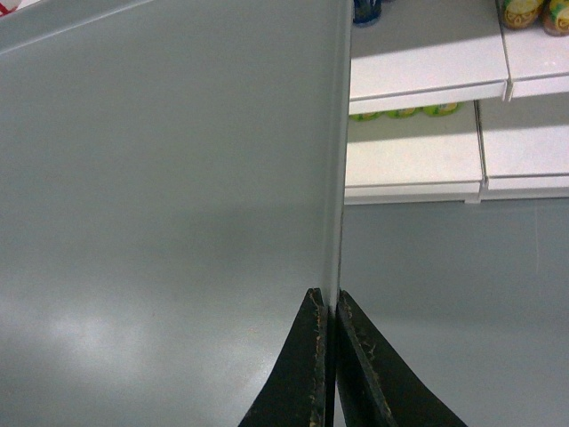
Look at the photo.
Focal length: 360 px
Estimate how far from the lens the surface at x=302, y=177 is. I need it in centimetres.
12.2 cm.
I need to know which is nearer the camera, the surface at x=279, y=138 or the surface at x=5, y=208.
The surface at x=279, y=138.
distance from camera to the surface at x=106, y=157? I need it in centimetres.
16.3 cm.
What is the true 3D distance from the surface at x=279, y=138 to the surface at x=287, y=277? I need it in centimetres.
5.2 cm.
